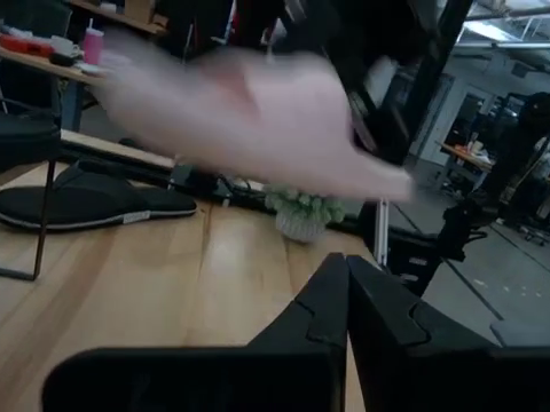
How far from the camera would you say pixel (548, 38) is? Roughly is fine.
Answer:
Roughly 171 in
What's the distance from my viewpoint to pixel (364, 229)? Roughly is fine.
Answer:
Roughly 33 in
Where along the depth axis is pixel (92, 140), counting from the camera? Roughly is fine.
Answer:
Roughly 33 in
In three-dimensional space, how far apart are pixel (383, 141) and pixel (76, 69)? Roughly is fine.
Answer:
Roughly 80 in
how far behind pixel (416, 308), depth-wise, is pixel (505, 48)? Roughly is fine.
Answer:
Roughly 182 in
